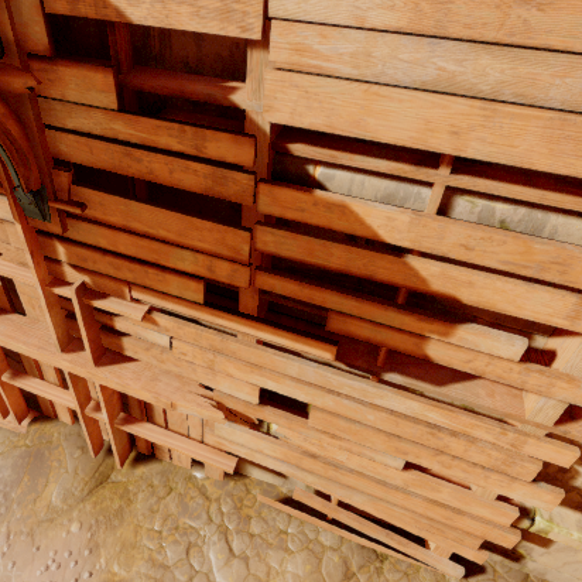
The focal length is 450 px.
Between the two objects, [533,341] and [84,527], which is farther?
[84,527]

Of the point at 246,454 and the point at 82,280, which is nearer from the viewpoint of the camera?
the point at 82,280

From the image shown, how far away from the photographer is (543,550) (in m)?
3.85

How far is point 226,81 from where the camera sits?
2072mm

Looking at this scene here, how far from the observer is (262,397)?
12.2 feet

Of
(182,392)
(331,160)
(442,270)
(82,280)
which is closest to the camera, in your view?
(331,160)

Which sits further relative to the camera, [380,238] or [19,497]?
[19,497]

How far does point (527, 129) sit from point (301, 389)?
6.68 ft

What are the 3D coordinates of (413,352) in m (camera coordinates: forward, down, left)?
(2.59, 0.31, -0.65)

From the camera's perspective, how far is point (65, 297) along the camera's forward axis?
3324mm

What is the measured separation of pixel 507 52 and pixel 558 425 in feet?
6.69

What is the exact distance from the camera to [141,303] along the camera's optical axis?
10.2 feet

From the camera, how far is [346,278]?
2.77 metres

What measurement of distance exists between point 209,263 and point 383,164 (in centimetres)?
113

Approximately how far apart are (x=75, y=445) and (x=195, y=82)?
4.23m

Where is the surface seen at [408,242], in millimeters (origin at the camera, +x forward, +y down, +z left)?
(2131, -240, -533)

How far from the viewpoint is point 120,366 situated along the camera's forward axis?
359cm

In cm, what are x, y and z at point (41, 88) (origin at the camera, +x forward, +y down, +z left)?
(211, -105, 129)

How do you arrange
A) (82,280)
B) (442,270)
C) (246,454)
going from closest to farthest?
(442,270)
(82,280)
(246,454)

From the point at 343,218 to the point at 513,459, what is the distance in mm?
1822

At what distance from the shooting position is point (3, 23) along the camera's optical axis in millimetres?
1861

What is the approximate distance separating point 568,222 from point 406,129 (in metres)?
0.81

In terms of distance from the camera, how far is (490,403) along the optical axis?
277 centimetres
